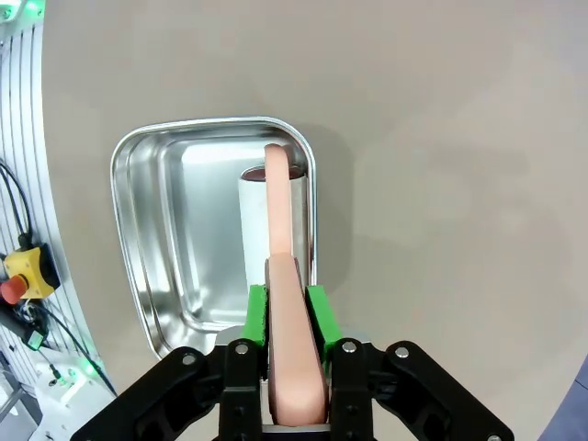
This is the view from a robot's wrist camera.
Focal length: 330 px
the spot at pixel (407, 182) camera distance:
0.23 meters
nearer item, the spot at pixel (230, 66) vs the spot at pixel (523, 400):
the spot at pixel (230, 66)
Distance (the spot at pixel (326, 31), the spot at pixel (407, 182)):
0.12 meters
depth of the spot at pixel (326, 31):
0.20 meters
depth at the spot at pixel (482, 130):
0.22 meters
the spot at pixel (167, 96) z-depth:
0.23 meters
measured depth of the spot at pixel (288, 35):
0.21 meters
